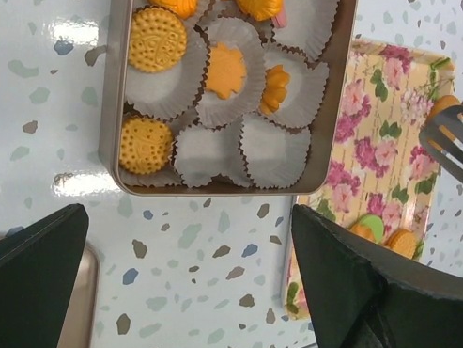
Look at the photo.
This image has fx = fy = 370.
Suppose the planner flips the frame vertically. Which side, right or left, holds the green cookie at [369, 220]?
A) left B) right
B
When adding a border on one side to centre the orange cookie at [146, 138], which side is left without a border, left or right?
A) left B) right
B
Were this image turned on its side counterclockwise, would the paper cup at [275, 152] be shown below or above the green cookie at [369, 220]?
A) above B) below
B
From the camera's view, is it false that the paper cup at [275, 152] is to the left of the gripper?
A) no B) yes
B
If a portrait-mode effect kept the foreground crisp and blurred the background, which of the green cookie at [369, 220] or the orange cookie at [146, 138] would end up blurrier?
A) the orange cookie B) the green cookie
B
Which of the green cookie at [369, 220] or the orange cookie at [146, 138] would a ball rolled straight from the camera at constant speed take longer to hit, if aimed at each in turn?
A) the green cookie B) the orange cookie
A
